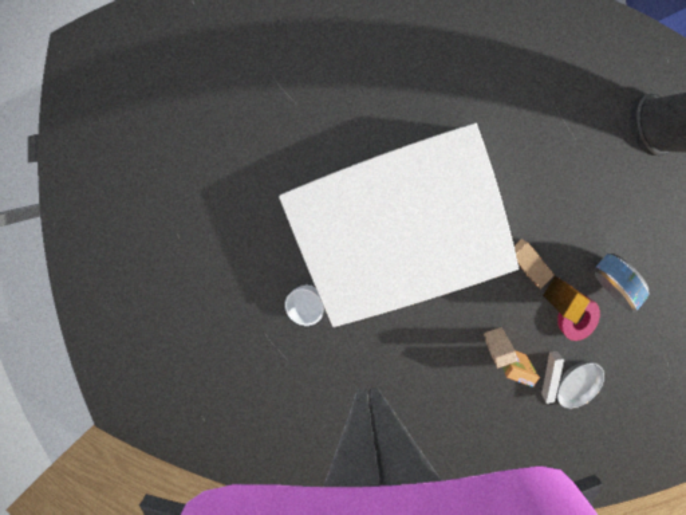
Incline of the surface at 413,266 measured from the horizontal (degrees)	0
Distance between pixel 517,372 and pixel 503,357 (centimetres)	3.8
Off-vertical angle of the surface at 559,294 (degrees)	0
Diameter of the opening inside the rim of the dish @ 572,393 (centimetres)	8.5
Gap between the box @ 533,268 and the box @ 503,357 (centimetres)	7.6
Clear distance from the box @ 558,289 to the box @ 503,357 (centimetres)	7.3
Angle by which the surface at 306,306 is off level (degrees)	1
